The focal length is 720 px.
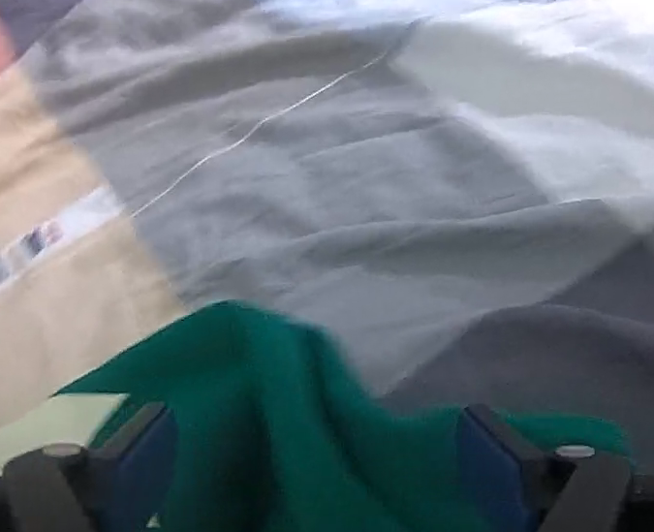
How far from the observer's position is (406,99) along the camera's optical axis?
0.360 m

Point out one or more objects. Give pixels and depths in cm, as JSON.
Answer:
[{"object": "patchwork quilt", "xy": [403, 85], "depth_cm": 36.6}]

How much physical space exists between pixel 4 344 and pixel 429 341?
21.5cm

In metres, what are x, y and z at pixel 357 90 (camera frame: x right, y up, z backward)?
(0.016, 0.093, -0.375)

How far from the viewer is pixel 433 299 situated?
0.284 metres

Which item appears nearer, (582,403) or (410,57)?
(582,403)

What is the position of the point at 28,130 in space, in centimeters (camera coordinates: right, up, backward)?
(-19.9, 9.0, -44.6)

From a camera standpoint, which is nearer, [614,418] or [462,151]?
[614,418]

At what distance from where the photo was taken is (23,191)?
1.364 ft

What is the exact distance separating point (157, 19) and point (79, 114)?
0.090 meters

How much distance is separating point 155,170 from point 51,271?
81 millimetres

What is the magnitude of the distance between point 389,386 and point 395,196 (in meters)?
0.095

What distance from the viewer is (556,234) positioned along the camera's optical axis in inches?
11.10

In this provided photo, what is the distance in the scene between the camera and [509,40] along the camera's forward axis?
1.157ft

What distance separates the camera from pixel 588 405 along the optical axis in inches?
9.30

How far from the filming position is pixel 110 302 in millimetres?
339

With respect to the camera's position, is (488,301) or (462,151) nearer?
(488,301)

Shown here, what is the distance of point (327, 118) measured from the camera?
368mm
